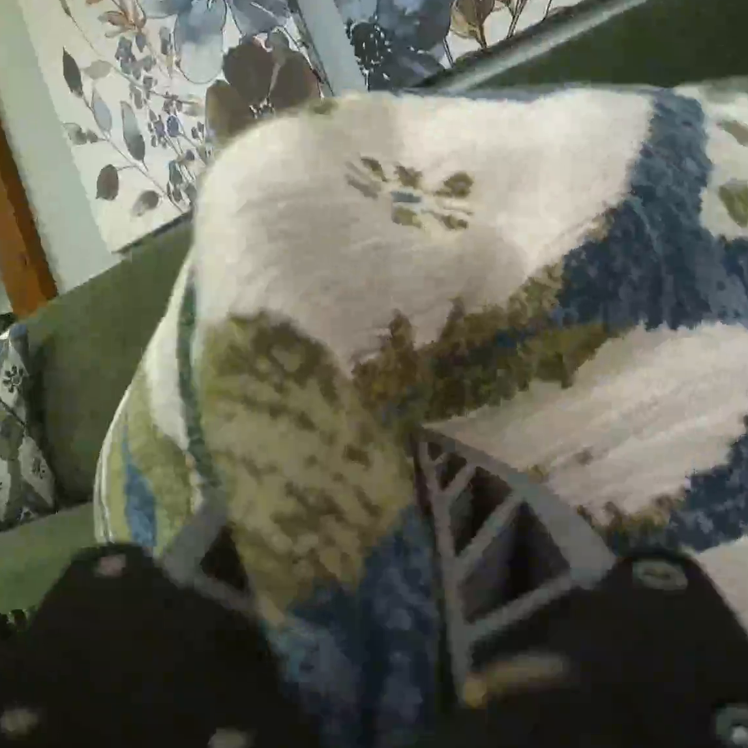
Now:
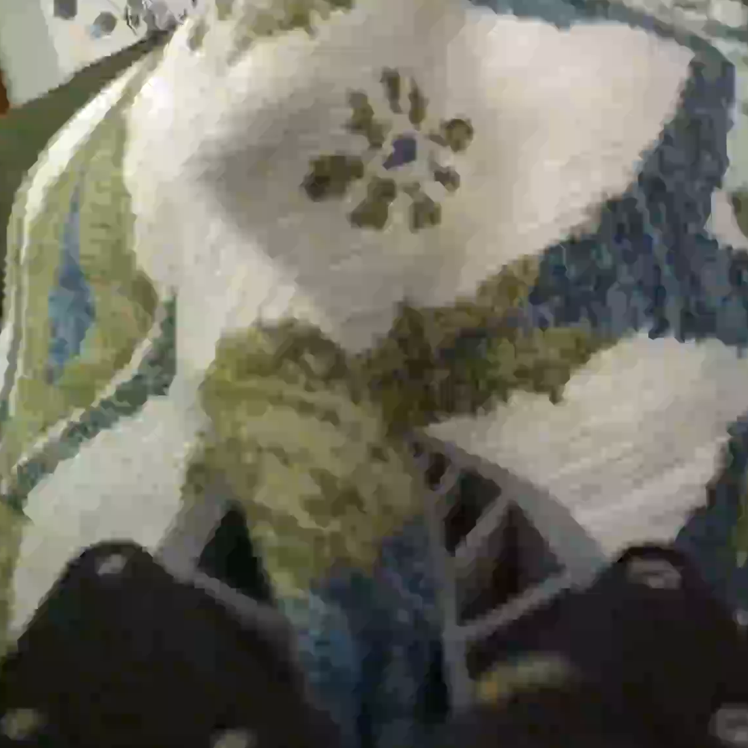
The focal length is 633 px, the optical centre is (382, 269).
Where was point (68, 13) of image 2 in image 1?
[110, 194]
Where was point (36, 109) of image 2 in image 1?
[94, 291]
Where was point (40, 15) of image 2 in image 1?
[83, 198]
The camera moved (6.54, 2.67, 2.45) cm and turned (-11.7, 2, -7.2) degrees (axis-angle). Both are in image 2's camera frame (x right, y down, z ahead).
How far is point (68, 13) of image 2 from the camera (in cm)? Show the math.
Match in image 1: (110, 194)
Lens distortion: too large to triangulate
Depth by eye: about 151.6 cm
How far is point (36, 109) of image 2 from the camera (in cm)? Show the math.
Match in image 1: (94, 291)
Lens distortion: too large to triangulate
Depth by eye: about 115.6 cm
